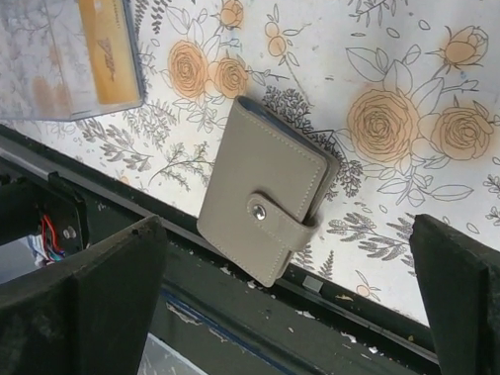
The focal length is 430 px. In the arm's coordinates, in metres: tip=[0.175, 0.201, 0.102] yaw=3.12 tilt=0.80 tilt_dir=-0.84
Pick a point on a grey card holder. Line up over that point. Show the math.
Grey card holder: pixel (276, 171)
Going straight down, the gripper lands at: (399, 157)
Offset right in the picture: about -0.069 m
Offset up in the picture: about -0.016 m
Picture right, in the arm's axes = (cos(yaw), sin(yaw)) = (cos(3.12), sin(3.12)) = (-1.000, 0.022)
Picture up, in the arm's axes = (-sin(yaw), cos(yaw)) = (-0.022, -1.000)
Move = offset right * picture right + offset up * picture up = -0.069 * (-1.000, 0.022) + (-0.016) * (-0.022, -1.000) = (0.069, 0.014) m
Goal = tip + move = (0.175, 0.201) + (0.069, 0.014) = (0.244, 0.215) m
Distance to move = sqrt(0.069^2 + 0.014^2) = 0.070 m
Lined up before the move (within 0.02 m)? 0.070 >= 0.02, so no
